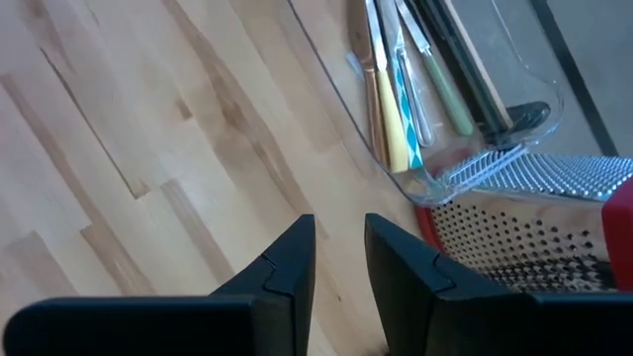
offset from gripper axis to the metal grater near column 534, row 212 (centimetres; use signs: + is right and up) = [14, -4]
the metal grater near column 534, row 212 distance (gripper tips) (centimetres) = 17
